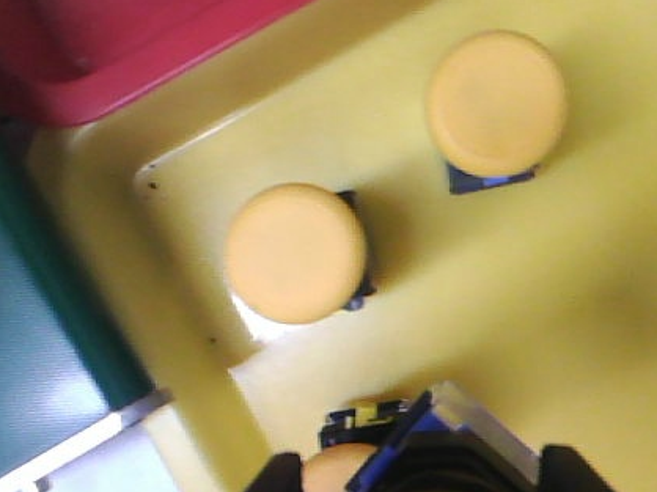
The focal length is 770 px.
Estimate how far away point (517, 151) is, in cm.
20.7
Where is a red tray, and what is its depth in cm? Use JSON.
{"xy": [69, 27], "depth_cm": 27.8}
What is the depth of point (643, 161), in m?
0.28
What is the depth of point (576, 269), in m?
0.28
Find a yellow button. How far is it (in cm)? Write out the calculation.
Pixel: (495, 93)
Edges: (496, 32), (496, 175)
Size in the image = 175 - 32 = 143 px
Actual size: about 3.8 cm
Distance = focal length * actual size / size in the image = 770 * 3.8 / 143 = 20.5 cm
